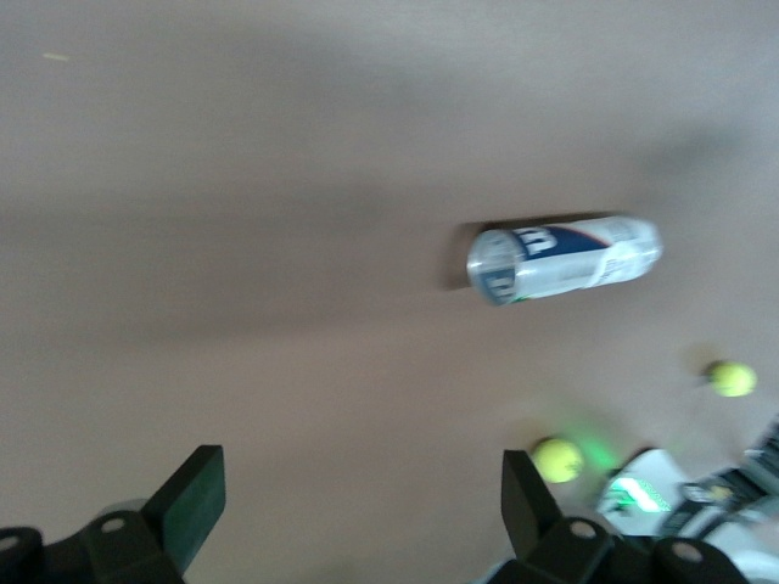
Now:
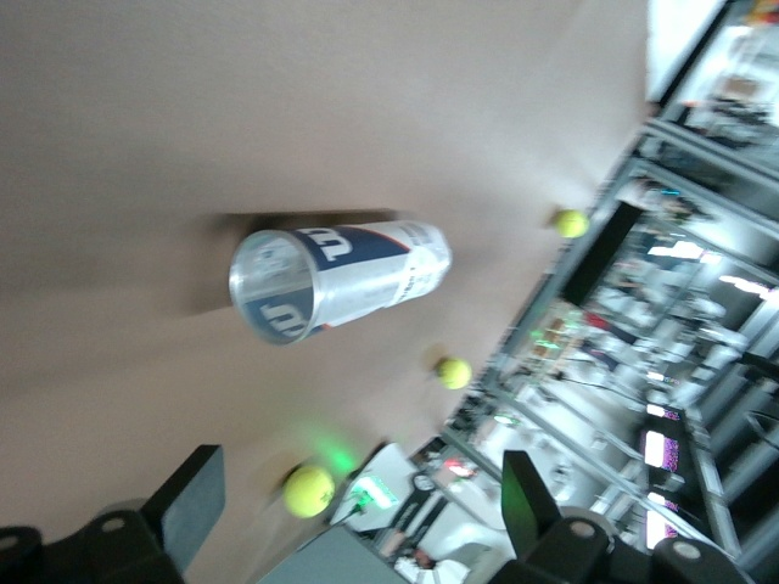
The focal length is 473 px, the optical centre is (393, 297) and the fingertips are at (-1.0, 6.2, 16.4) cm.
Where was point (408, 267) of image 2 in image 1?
[606, 258]
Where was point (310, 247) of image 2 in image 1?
[520, 244]
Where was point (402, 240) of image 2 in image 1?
[604, 237]
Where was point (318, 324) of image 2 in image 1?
[519, 296]
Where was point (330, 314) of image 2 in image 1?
[530, 290]
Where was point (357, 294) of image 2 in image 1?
[555, 277]
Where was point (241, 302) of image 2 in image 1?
[476, 279]
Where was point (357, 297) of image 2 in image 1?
[554, 279]
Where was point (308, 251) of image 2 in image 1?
[519, 246]
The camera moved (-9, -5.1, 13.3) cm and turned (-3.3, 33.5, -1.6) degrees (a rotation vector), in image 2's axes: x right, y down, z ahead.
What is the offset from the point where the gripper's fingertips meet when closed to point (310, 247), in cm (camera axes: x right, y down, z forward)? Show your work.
Match in image 1: (520, 244)
Lens distortion: small
With the camera's turn undone = (520, 244) rotated by (3.3, -33.5, 1.6) degrees = (237, 214)
Parallax in x = 237 - 310 = -73 px
Pixels from centre = 237 - 393 = -156 px
Depth = (focal length · move right - pixels from centre · move ahead) / parallax = (473 · (-9) - (-156) · 13.3) / (-73) = (-4257 - (-2074.8)) / (-73) = -2182.2 / (-73) = 29.9 cm
Right of the camera = (x - centre x) · depth / focal length = (310 - 393) · 29.9 / 473 = -5.2 cm
Down from the camera = (y - centre y) · depth / focal length = (247 - 297) · 29.9 / 473 = -3.2 cm
From the fingertips = (right, down, depth) - fingertips = (-5.2, -3.2, 29.9) - (-1.0, 6.2, 16.4) = (-4.2, -9.4, 13.5) cm
Between the fingers? no
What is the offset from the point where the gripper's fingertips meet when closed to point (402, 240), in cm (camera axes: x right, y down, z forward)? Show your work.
Match in image 1: (604, 237)
Lens distortion: small
With the camera's turn undone = (604, 237) rotated by (3.3, -33.5, 1.6) degrees = (317, 216)
Parallax in x = 317 - 402 = -85 px
Pixels from centre = 317 - 393 = -76 px
Depth = (focal length · move right - pixels from centre · move ahead) / parallax = (473 · (-9) - (-76) · 13.3) / (-85) = (-4257 - (-1010.8)) / (-85) = -3246.2 / (-85) = 38.2 cm
Right of the camera = (x - centre x) · depth / focal length = (402 - 393) · 38.2 / 473 = 0.7 cm
Down from the camera = (y - centre y) · depth / focal length = (240 - 297) · 38.2 / 473 = -4.6 cm
From the fingertips = (right, down, depth) - fingertips = (0.7, -4.6, 38.2) - (-1.0, 6.2, 16.4) = (1.7, -10.8, 21.8) cm
Between the fingers? no
